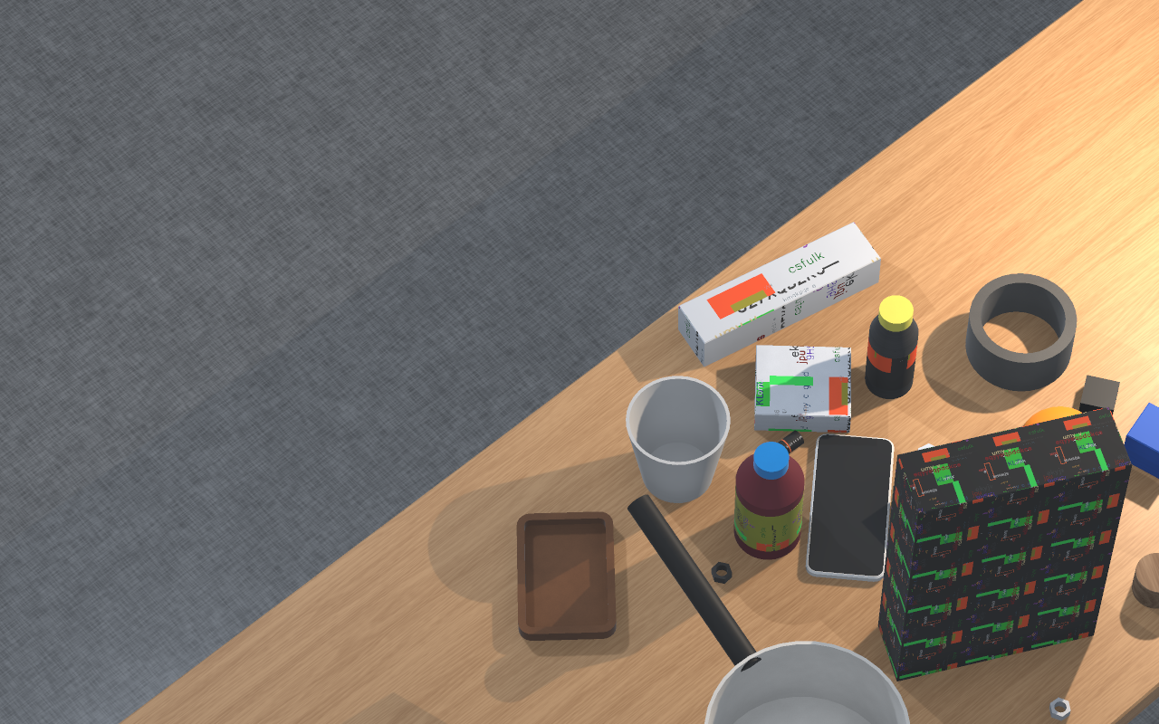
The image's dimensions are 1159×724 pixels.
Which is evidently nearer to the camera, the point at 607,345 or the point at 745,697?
the point at 745,697

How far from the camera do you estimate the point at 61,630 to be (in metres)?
4.071

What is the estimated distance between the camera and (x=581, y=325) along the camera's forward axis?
4.287 metres

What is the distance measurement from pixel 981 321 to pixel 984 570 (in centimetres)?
34.4

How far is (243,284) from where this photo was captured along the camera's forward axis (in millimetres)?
4329

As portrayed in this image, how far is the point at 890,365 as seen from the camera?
3.097 metres

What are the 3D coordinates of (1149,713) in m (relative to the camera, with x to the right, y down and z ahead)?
(0.652, 0.403, 3.987)

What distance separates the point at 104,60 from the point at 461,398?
705 mm

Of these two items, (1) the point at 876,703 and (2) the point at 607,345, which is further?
(2) the point at 607,345

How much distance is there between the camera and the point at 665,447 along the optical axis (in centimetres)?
311.8

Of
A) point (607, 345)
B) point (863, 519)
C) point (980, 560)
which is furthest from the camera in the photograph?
point (607, 345)

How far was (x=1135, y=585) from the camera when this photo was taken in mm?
3018

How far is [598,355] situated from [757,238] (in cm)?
26.2

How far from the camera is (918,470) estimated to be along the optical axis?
9.087 ft

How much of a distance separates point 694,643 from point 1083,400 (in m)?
0.422

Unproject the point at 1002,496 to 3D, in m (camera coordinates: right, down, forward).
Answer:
(0.335, 0.106, 2.759)

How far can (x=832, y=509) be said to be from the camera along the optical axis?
121.09 inches
